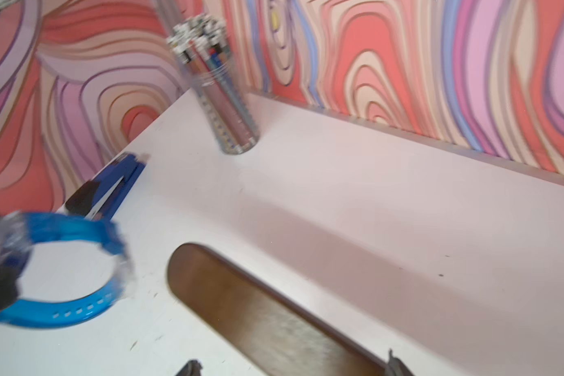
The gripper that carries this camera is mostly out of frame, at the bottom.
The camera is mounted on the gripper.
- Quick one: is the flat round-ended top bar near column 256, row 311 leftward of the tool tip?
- Yes.
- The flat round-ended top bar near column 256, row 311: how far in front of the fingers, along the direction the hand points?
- 8.5 cm.
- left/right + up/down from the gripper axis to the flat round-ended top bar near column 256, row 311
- Left 3.0 cm, then down 5.6 cm.
